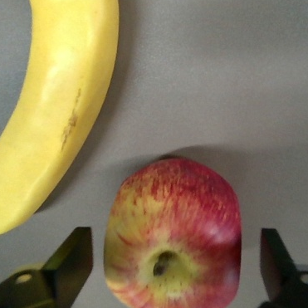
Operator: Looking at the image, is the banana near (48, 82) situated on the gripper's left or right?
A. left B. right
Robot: A
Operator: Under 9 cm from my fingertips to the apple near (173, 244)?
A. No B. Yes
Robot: B
